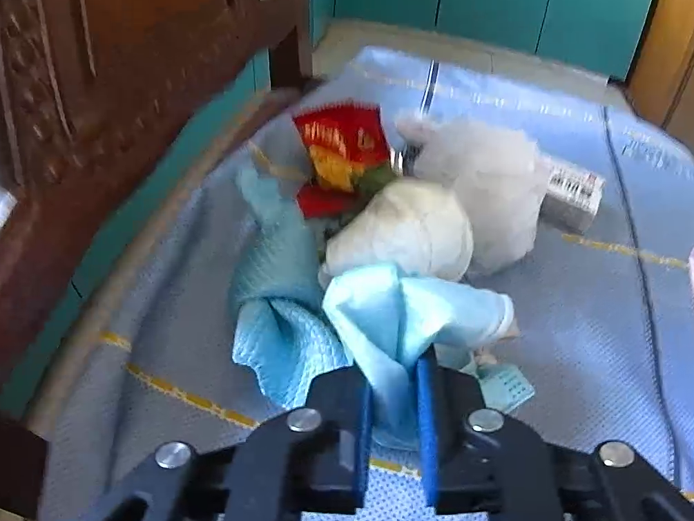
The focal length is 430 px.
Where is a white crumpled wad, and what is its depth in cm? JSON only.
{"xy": [410, 231], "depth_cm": 15.8}
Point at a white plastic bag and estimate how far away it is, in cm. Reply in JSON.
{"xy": [492, 182], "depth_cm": 18.9}
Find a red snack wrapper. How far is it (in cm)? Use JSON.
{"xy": [339, 149], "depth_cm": 25.1}
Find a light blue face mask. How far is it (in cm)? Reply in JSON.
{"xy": [403, 314], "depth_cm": 10.5}
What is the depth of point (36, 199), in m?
0.108
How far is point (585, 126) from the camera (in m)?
0.346
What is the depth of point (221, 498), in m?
0.062
